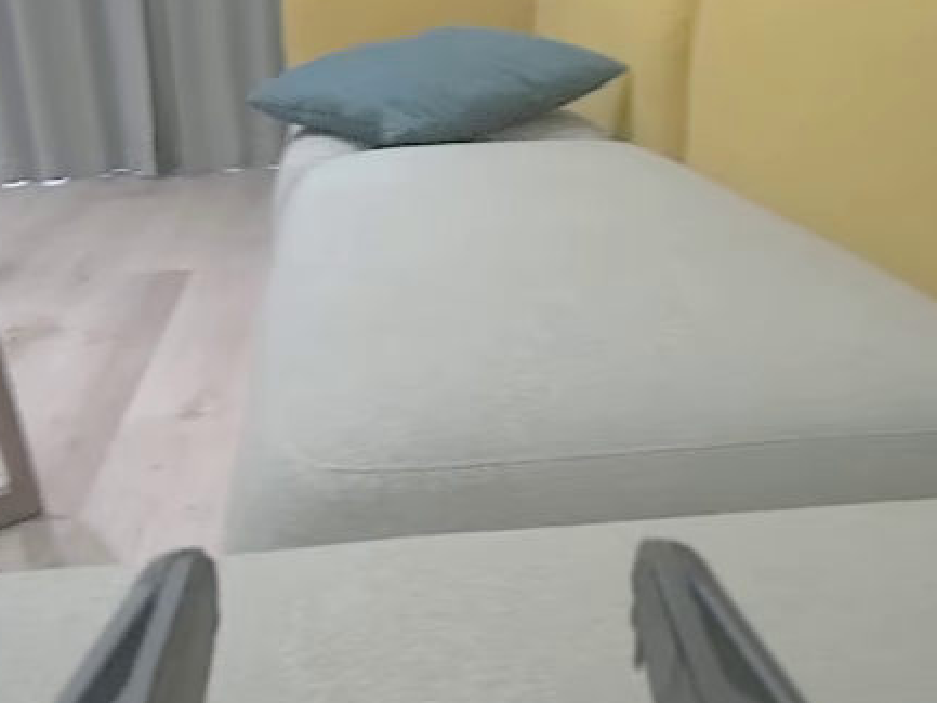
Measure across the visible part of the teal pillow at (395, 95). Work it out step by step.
Physical size ≈ 53.2 cm
Endpoints: (284, 120), (593, 53)
Apparent size = √((593 - 284)² + (120 - 53)²) = 316 px
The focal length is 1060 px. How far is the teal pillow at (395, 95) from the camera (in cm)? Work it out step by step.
Depth = focal length · physical size / apparent size = 1060 · 53.2 / 316 = 178.5 cm
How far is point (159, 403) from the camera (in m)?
1.660
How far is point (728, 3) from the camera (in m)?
1.403
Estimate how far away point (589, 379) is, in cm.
67.8
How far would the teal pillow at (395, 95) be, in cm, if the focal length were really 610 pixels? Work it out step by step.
Depth = focal length · physical size / apparent size = 610 · 53.2 / 316 = 102.7 cm
